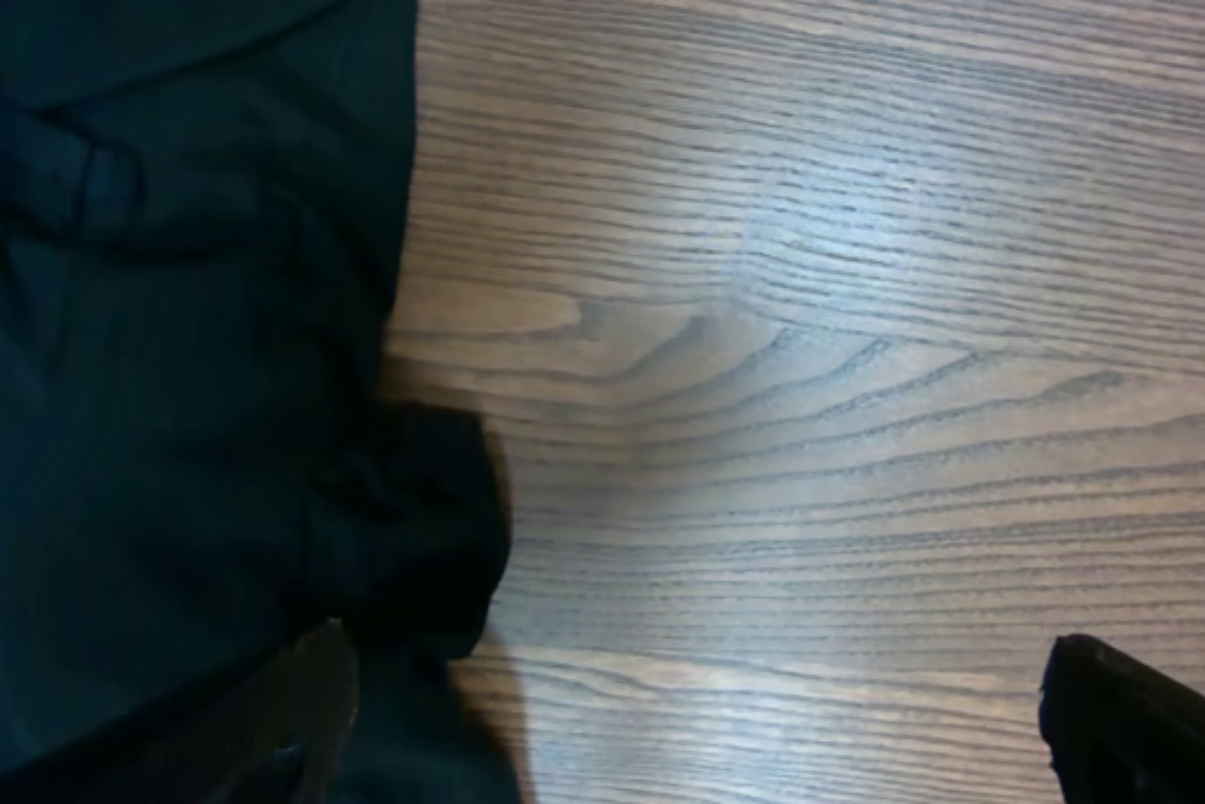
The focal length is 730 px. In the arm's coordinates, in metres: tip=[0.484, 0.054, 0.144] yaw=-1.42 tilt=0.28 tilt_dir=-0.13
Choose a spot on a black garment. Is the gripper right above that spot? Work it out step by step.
Black garment: pixel (168, 336)
Going straight down, the gripper lands at: (665, 423)
Gap right in the picture ≈ -0.138 m
Gap up in the picture ≈ 0.031 m
Picture right, in the arm's axes = (cos(yaw), sin(yaw)) = (cos(-1.42), sin(-1.42)) = (0.150, -0.989)
Picture up, in the arm's axes = (-sin(yaw), cos(yaw)) = (0.989, 0.150)
Move = gap right · picture right + gap up · picture up = -0.138 · (0.150, -0.989) + 0.031 · (0.989, 0.150) = (0.010, 0.141) m
Target = tip + move = (0.484, 0.054) + (0.010, 0.141) = (0.494, 0.195) m
Distance to move = √(0.010² + 0.141²) = 0.141 m
Lined up (within 0.02 m)? 0.141 ≥ 0.02, so no
